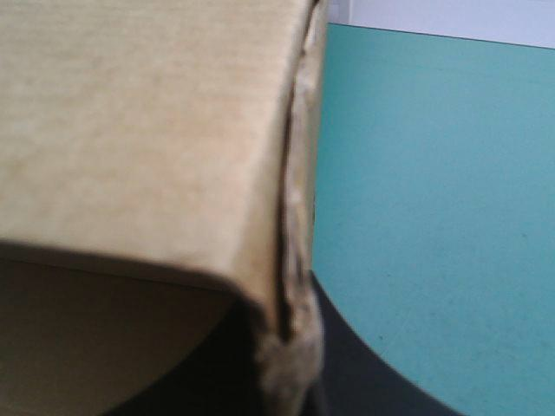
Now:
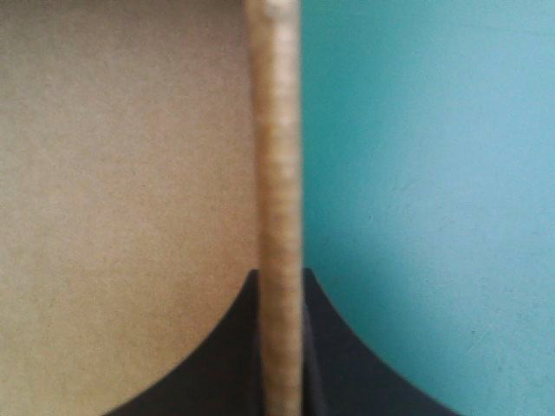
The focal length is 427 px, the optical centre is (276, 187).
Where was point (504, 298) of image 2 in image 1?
[402, 293]
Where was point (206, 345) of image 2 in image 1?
on the gripper
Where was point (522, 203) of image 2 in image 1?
[413, 199]
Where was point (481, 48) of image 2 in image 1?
[368, 75]
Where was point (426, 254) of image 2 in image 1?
[315, 249]
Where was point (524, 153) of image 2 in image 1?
[411, 156]
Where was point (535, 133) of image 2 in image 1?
[420, 140]
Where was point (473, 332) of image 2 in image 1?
[369, 334]
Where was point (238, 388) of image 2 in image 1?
on the gripper
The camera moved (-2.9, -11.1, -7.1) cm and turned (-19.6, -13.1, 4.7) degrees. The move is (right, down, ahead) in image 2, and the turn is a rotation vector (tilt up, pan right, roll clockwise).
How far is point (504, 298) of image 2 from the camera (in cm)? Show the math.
Match in image 1: (402, 293)
Lens distortion: small
Corrected for the turn = (402, 293) rotated by (19.6, 13.1, -4.7) degrees = (517, 132)
Shift in y = 132 - 298 = -166 px
Pixels from centre = 132 - 187 = -55 px
Depth = (focal length * move down - pixels from centre * move ahead) / shift = (427 * (-11.1) - (-55) * (-7.1)) / (-166) = (-4739.7 - 390.5) / (-166) = -5130.2 / (-166) = 30.9 cm
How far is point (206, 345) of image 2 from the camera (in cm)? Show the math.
Match in image 1: it moves with the camera, so can't triangulate
Depth by eye ~ 8.1 cm
